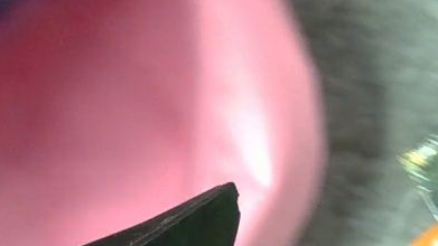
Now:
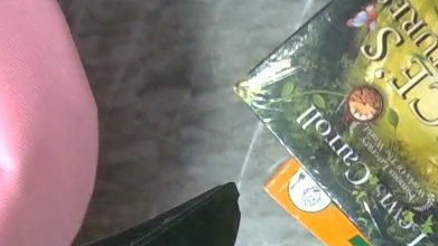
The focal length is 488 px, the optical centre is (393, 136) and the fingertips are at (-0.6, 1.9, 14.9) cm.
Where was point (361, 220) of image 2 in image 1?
out of view
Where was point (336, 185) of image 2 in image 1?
out of view
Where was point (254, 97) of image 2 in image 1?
[413, 167]
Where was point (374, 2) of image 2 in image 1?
out of view
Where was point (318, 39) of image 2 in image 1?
out of view
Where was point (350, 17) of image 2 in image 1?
out of view
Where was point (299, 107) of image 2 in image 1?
out of view
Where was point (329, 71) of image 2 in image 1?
out of view
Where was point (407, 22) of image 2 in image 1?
out of view
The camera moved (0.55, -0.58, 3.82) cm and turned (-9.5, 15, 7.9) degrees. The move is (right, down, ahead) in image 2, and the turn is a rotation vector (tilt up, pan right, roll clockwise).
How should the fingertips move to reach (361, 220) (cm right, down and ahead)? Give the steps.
Match in image 1: out of view, so can't triangulate
Depth by eye: about 23.1 cm
Right of the camera = (x - centre x) * depth / focal length = (361 - 393) * 23.1 / 488 = -1.5 cm
Down from the camera = (y - centre y) * depth / focal length = (220 - 136) * 23.1 / 488 = 4.0 cm
From the fingertips = (right, down, depth) - fingertips = (-1.5, 4.0, 23.1) - (-0.6, 1.9, 14.9) = (-0.9, 2.1, 8.2) cm
Is that point where the fingertips would close? no
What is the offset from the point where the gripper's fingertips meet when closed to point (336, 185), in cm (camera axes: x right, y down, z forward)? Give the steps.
Match in image 1: out of view, so can't triangulate
Depth by eye: about 22.8 cm
Right of the camera = (x - centre x) * depth / focal length = (336 - 393) * 22.8 / 488 = -2.7 cm
Down from the camera = (y - centre y) * depth / focal length = (185 - 136) * 22.8 / 488 = 2.3 cm
From the fingertips = (right, down, depth) - fingertips = (-2.7, 2.3, 22.8) - (-0.6, 1.9, 14.9) = (-2.1, 0.4, 7.9) cm
Is that point where the fingertips would close? no
